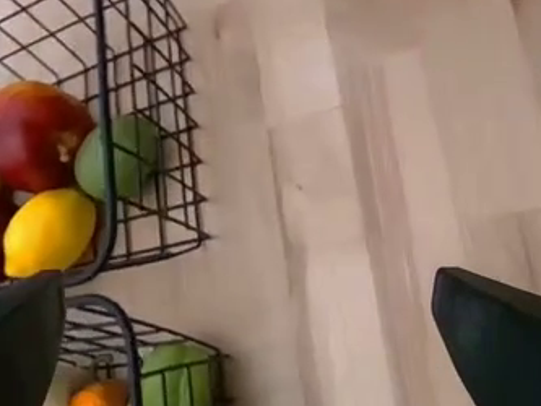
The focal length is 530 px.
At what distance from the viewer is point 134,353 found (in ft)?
0.64

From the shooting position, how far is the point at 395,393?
27.4 cm

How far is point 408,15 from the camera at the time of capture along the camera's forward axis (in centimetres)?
31.0

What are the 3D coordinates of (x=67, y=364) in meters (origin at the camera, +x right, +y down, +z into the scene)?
(-0.135, 0.107, 0.332)

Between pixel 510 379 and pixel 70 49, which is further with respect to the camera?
pixel 70 49

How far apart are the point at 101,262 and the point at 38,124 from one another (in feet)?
0.55

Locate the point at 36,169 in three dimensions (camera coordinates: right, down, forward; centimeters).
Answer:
(-15.5, -2.2, 33.1)

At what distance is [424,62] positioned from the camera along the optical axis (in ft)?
0.99

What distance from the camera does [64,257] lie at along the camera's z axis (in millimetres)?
328

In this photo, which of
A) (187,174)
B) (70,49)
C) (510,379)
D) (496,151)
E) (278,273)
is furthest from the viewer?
(70,49)

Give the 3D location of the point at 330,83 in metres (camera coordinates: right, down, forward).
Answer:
(0.034, -0.071, 0.320)

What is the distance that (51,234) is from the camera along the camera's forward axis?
0.32 m

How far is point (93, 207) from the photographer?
1.142 ft

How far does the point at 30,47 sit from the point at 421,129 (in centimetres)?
33.4

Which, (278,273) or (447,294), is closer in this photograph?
(447,294)

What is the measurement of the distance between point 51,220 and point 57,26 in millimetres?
193

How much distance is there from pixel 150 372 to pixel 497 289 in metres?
0.20

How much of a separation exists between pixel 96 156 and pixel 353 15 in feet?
0.59

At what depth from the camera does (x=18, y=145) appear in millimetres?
327

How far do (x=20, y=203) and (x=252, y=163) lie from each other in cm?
18.1

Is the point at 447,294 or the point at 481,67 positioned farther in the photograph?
the point at 481,67

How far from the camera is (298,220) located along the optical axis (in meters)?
0.31

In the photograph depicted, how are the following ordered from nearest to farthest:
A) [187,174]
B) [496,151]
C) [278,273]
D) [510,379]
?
1. [510,379]
2. [496,151]
3. [278,273]
4. [187,174]
